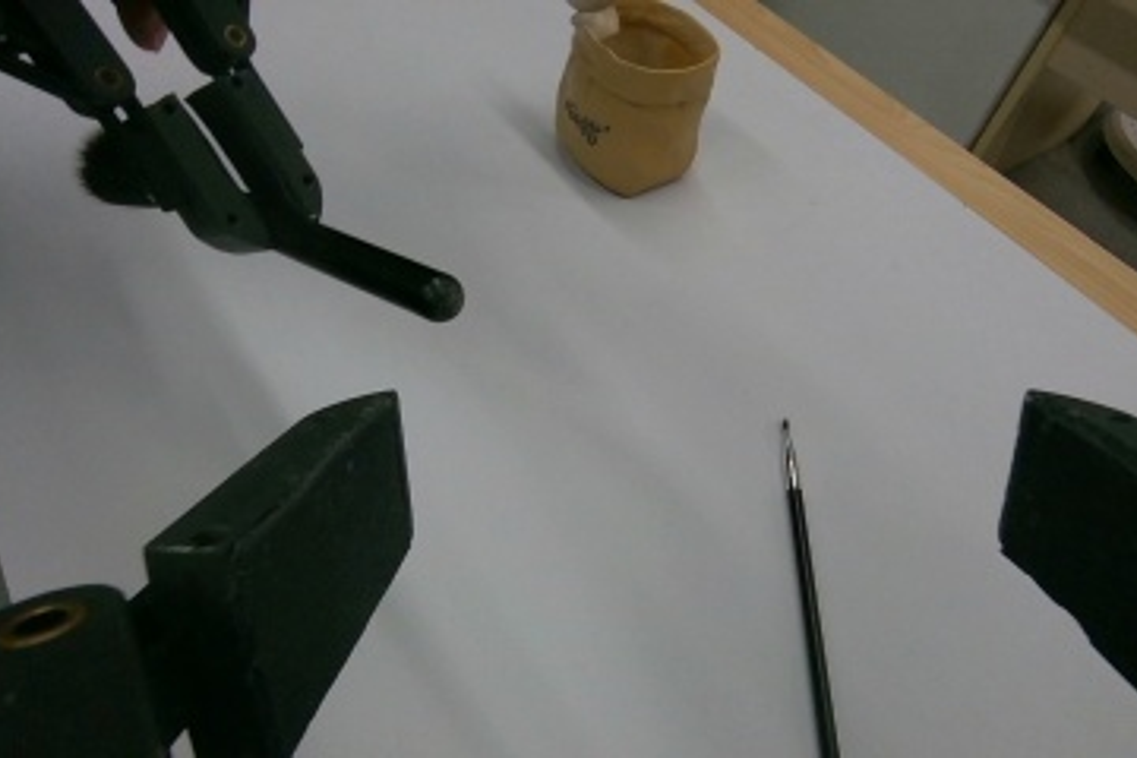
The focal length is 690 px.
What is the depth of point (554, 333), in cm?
32.0
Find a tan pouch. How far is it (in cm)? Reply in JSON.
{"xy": [636, 83], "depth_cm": 33.5}
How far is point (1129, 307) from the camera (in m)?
0.438
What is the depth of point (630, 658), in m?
0.238
